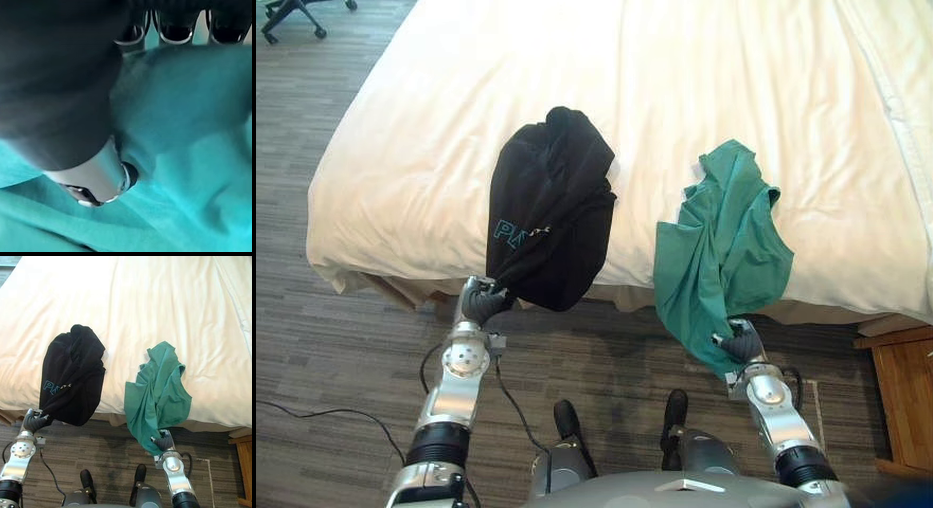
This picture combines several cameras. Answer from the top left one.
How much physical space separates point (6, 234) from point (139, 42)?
0.155m

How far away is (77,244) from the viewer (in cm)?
16.8

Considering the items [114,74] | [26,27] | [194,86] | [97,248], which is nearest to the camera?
[26,27]

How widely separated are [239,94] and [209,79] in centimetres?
2.1

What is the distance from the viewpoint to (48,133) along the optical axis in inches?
2.48

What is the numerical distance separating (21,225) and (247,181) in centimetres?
15.0

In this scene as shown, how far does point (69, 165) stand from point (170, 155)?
0.060 metres

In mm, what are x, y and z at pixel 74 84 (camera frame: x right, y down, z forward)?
(-11, -9, 57)

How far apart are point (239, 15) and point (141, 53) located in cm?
4.2

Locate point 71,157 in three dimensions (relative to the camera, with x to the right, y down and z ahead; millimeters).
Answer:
(-16, 9, 72)

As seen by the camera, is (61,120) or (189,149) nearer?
(61,120)

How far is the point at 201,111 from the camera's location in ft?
0.370

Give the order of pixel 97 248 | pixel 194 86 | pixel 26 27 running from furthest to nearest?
pixel 97 248
pixel 194 86
pixel 26 27

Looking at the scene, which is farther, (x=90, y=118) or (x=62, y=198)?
(x=62, y=198)

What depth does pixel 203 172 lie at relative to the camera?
0.383 ft

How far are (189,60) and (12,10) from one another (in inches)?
2.90

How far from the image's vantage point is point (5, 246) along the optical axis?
0.566ft

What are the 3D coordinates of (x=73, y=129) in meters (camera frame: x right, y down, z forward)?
(-0.013, 0.001, 0.065)

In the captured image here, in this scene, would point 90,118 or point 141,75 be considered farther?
point 141,75

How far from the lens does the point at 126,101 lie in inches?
4.67

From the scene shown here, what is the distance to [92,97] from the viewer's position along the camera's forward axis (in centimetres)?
6.3

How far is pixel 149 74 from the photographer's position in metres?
0.114

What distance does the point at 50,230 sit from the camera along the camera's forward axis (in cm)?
16.8
